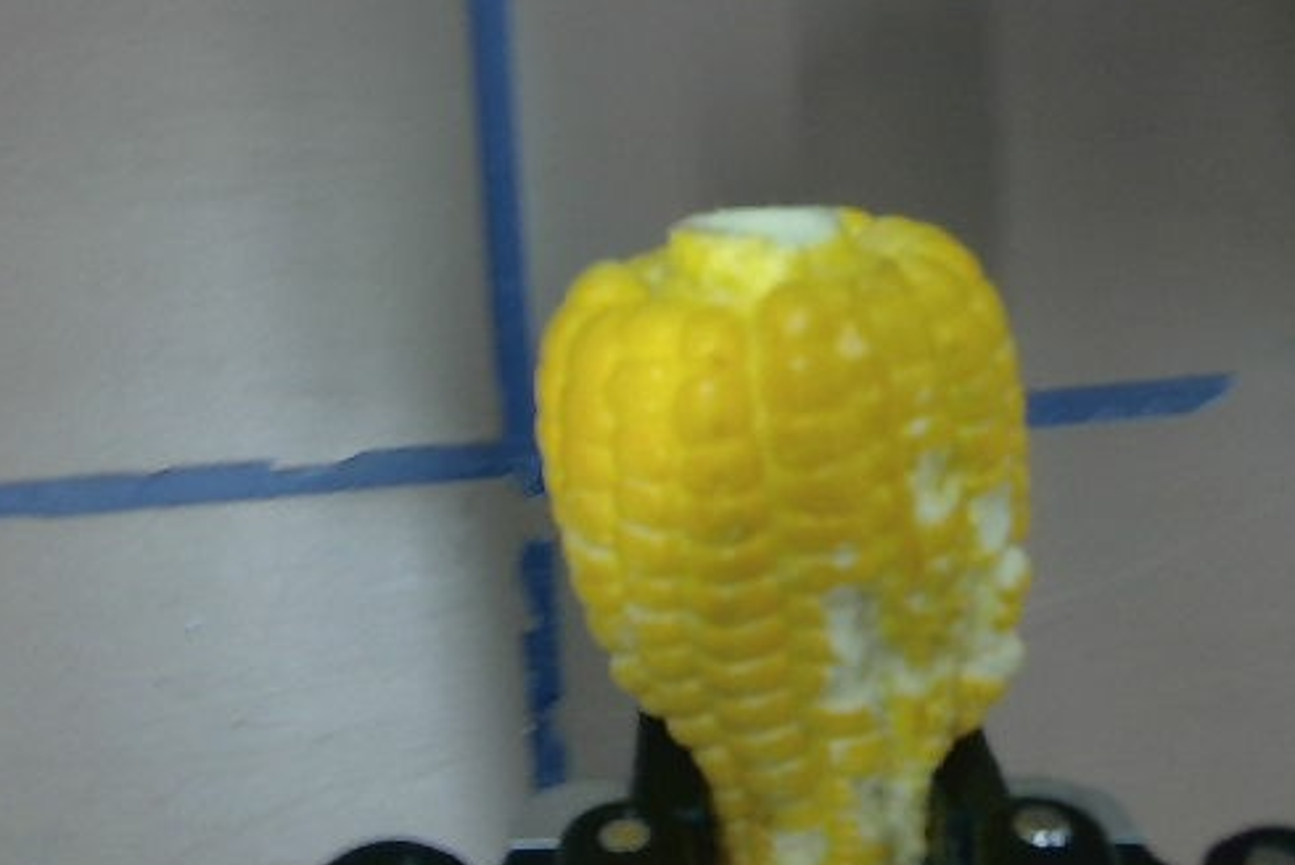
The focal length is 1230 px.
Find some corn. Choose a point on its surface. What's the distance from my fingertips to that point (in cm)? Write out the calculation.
Where the fingertips would meet: pixel (794, 730), depth ~ 16.0 cm
Corn: pixel (783, 437), depth ~ 10.8 cm
Ahead = object depth - fingertip depth = 10.8 - 16.0 = -5.2 cm
Right of the fingertips ~ -0.5 cm
Down from the fingertips ~ -4.5 cm
Distance = sqrt(ahead**2 + right**2 + down**2) = sqrt((-5.2)**2 + (-0.5)**2 + (-4.5)**2) = 6.9 cm
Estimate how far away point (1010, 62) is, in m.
0.31
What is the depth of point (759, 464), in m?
0.11
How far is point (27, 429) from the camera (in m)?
0.30
